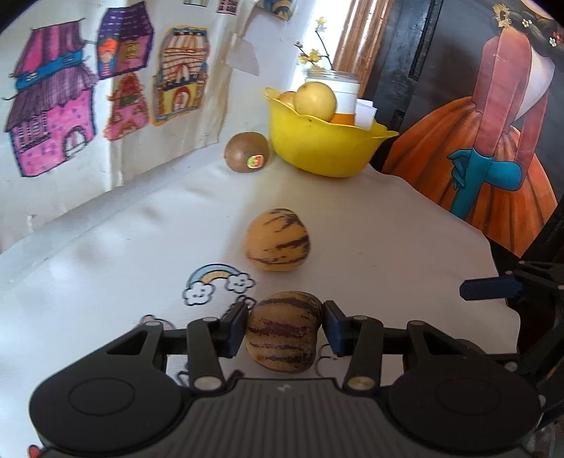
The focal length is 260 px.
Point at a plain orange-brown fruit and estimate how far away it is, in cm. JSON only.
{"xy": [314, 99], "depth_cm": 28.1}
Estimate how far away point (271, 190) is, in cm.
32.7
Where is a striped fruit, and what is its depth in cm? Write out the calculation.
Pixel: (277, 240)
Opposite edges: (245, 239), (309, 239)
Apparent size = 309 − 245 = 64 px
Actual size ≈ 5.1 cm
Depth = focal length × actual size / apparent size = 260 × 5.1 / 64 = 20.7 cm
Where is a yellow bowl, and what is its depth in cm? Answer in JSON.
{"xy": [324, 148], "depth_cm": 33.6}
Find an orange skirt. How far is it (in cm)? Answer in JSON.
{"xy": [427, 145], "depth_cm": 60.5}
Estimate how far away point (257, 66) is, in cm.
32.7
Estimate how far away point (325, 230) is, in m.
0.289
